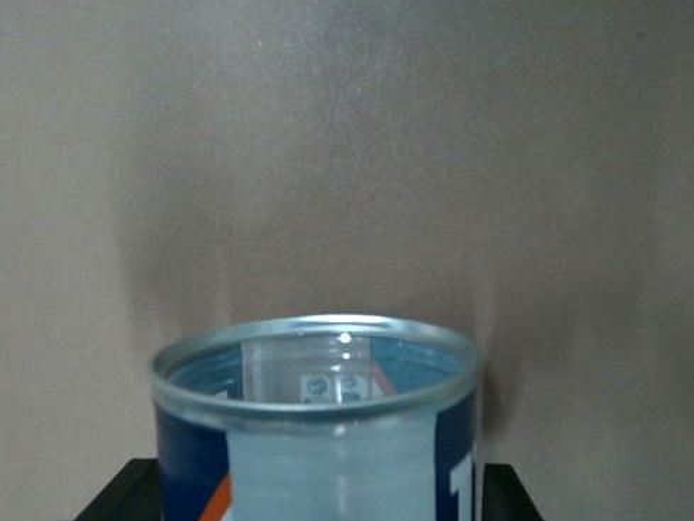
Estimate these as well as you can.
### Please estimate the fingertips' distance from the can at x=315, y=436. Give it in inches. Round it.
I'd put it at 3 in.

